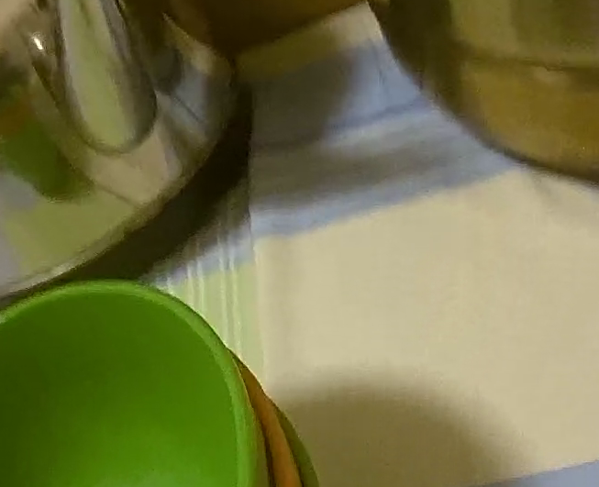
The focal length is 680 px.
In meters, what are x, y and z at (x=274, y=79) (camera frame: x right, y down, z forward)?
(-0.015, -0.109, 0.444)

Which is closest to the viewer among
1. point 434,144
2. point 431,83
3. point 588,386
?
point 588,386

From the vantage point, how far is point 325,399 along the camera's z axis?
273mm

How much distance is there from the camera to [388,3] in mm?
291

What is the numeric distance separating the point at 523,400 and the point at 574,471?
3.5cm

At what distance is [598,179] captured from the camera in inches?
11.60

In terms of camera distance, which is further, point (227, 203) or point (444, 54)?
point (227, 203)

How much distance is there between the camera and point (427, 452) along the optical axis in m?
0.241

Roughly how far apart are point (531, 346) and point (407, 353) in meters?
0.051

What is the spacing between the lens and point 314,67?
0.437 m

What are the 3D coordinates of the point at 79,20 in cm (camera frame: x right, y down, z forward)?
(-7.7, -8.5, 23.4)

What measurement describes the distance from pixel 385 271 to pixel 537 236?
0.070 meters

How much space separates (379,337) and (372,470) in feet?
0.197

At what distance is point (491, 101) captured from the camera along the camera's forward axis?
0.289 metres

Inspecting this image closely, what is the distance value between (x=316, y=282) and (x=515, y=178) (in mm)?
106

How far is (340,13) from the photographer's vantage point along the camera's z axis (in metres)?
0.472

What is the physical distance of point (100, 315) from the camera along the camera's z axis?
0.171 m

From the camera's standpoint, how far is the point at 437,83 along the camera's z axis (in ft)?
1.021

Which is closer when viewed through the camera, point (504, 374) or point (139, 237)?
point (504, 374)

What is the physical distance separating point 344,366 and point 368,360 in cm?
1.0

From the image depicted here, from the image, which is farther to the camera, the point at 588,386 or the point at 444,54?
the point at 444,54

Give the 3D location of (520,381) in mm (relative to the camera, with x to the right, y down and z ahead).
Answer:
(84, 49, 245)

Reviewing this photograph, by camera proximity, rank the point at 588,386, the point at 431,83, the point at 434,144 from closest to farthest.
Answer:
the point at 588,386 < the point at 431,83 < the point at 434,144
